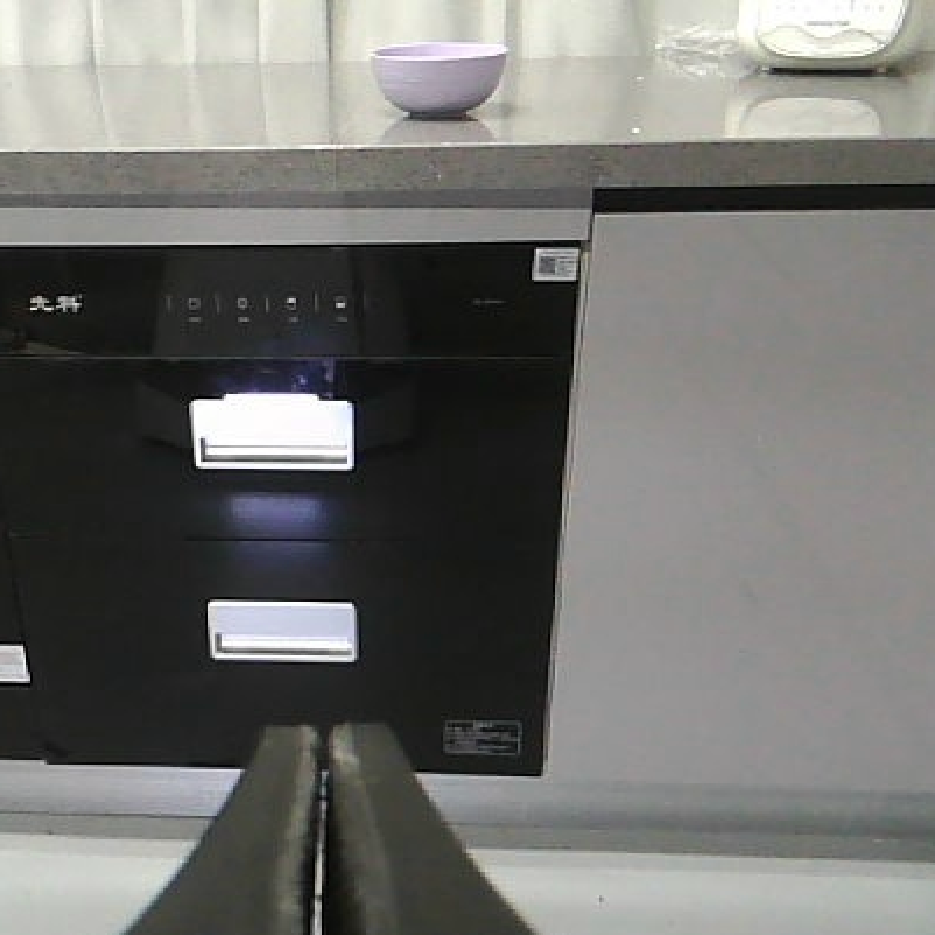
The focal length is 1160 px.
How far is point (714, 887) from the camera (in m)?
1.336
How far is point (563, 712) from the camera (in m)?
1.302
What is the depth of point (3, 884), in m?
1.375
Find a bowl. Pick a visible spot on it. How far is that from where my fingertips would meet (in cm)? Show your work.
Where the fingertips would meet: at (325, 815), depth ≈ 12.0 cm
Bowl: at (430, 80), depth ≈ 108.1 cm
Forward = object depth − fingertip depth = 108.1 − 12.0 = 96.1 cm
Right of the fingertips ≈ 9.8 cm
Down from the fingertips ≈ -44.5 cm
Total distance = √(forward² + right² + down²) = √(96.1² + 9.8² + (-44.5)²) = 106.4 cm
